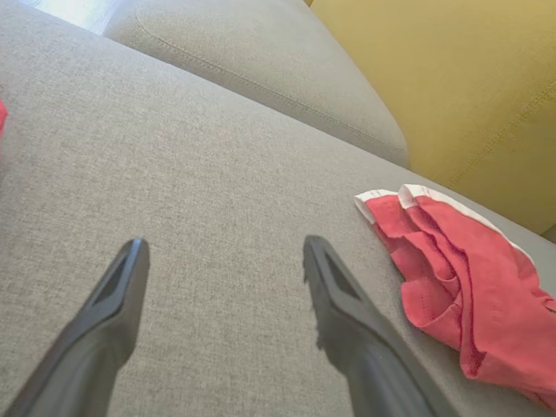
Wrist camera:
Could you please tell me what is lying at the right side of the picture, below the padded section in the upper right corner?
A folded piece of cloth
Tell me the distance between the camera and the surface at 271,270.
0.221 m
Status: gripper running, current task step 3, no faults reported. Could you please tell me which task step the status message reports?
Step 3
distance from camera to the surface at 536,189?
0.759 m
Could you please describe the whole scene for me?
The view looks down on a grey fabric surface, with a yellow padded section at the upper right and a rounded grey padded section at the top. A folded red cloth with a white edge lies on the right, and a bit of something red shows at the left edge. Two dark gripper fingers reach in from the bottom.
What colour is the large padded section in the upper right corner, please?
Yellow
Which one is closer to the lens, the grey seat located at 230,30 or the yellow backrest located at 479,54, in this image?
the grey seat
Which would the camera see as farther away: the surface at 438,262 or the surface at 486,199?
the surface at 486,199
